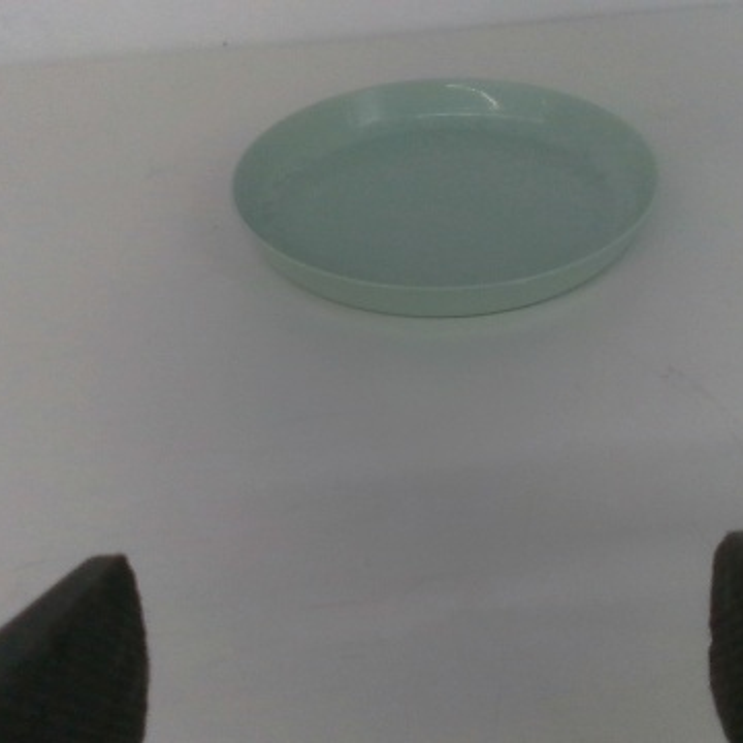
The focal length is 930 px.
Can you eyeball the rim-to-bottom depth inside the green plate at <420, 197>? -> Approximately 15 mm.
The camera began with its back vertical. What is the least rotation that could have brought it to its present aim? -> Approximately 40°.
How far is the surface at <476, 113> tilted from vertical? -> Approximately 55°.
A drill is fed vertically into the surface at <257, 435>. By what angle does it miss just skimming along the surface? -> Approximately 90°.
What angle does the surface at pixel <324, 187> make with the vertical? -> Approximately 89°.
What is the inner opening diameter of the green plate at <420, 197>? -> Approximately 180 mm.
